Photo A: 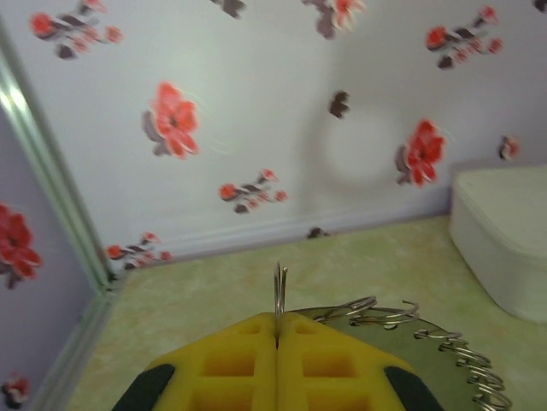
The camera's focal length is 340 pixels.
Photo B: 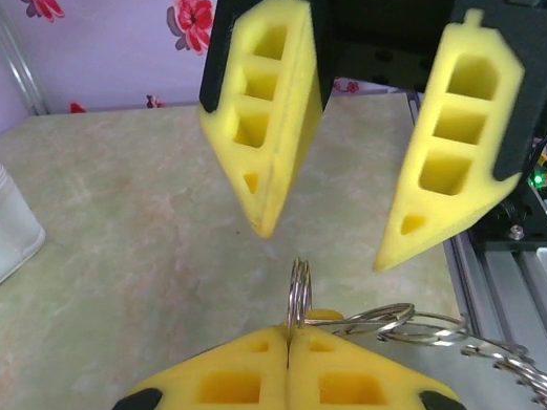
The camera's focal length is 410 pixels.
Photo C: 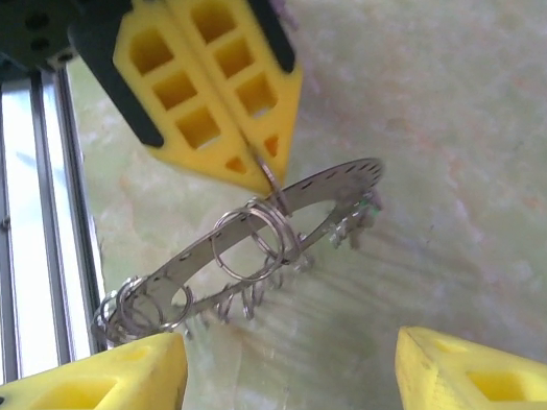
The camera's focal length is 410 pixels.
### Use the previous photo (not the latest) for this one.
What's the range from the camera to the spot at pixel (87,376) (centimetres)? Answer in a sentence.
In camera coordinates, the spot at pixel (87,376) has a depth of 31.2 cm.

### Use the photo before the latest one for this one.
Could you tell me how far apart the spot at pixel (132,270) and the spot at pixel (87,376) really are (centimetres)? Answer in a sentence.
The spot at pixel (132,270) and the spot at pixel (87,376) sit about 11.1 cm from each other.

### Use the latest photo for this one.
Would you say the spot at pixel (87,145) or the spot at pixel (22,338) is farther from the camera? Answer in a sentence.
When the spot at pixel (87,145) and the spot at pixel (22,338) are compared by camera distance, the farther is the spot at pixel (87,145).

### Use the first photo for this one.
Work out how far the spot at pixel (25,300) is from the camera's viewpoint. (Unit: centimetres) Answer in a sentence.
The distance between the lens and the spot at pixel (25,300) is 45.7 cm.

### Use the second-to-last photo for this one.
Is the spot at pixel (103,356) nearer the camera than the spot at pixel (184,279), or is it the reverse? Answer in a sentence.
Checking the spot at pixel (103,356) against the spot at pixel (184,279), the one with less depth is the spot at pixel (103,356).

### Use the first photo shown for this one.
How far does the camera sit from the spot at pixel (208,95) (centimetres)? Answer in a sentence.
Along the camera's viewing axis, the spot at pixel (208,95) is 51.8 cm out.

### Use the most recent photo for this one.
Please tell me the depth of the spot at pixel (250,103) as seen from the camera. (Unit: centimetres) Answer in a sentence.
The scene depth at the spot at pixel (250,103) is 12.2 cm.

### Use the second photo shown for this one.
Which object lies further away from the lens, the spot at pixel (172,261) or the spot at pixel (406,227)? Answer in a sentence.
Ranking the spot at pixel (172,261) and the spot at pixel (406,227) by depth, the farther comes out as the spot at pixel (172,261).

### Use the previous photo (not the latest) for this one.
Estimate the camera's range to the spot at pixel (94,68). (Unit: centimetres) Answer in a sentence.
The photo places the spot at pixel (94,68) at a depth of 77.6 cm.

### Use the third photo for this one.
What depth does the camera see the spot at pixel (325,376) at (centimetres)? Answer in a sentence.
The spot at pixel (325,376) lies at roughly 25.0 cm from the camera.

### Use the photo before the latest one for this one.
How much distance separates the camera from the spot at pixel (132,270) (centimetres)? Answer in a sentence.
The spot at pixel (132,270) has a depth from the camera of 40.1 cm.

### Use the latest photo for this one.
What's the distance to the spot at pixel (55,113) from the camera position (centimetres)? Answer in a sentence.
Looking through the camera, the spot at pixel (55,113) is about 31.4 cm away.

